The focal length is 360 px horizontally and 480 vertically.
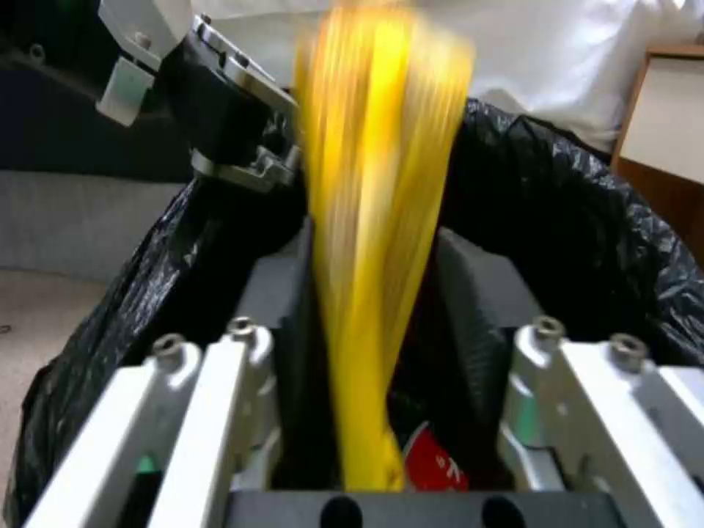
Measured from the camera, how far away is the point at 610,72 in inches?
25.67

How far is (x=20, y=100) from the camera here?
494 mm

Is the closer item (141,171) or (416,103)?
(416,103)

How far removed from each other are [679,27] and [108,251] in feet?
3.536

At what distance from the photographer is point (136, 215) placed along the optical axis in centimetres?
58.6

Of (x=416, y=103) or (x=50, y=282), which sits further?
(x=50, y=282)

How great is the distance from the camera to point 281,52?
51.9 centimetres

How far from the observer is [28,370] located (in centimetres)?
50.4

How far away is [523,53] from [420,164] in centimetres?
62.3

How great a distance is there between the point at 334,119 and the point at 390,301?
46mm

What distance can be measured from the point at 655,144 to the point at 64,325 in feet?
3.455

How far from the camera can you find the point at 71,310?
60.8 cm

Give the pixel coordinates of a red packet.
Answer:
(432,463)

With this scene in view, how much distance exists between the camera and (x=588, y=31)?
2.050 feet

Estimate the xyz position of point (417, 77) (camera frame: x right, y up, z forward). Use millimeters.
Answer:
(21, 44, 113)

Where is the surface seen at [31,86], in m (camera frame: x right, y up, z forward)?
(-0.445, 0.185, 0.491)

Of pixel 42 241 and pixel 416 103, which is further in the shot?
pixel 42 241

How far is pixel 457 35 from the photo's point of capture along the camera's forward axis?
22.59 inches
